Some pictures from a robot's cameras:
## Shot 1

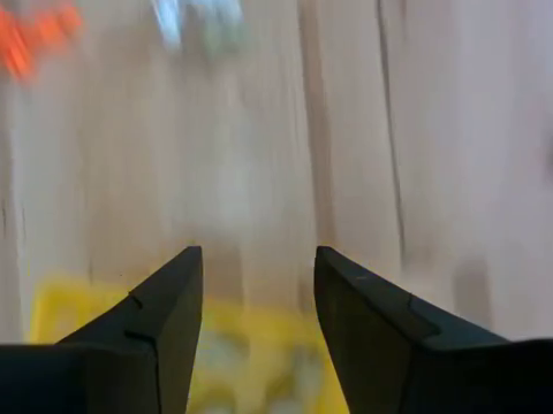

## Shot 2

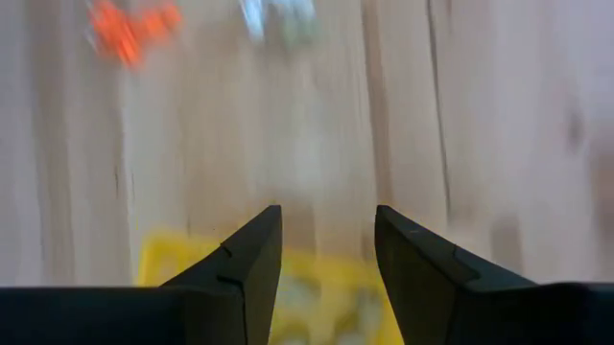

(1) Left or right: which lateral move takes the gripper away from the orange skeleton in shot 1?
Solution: right
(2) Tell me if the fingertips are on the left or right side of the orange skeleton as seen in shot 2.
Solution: right
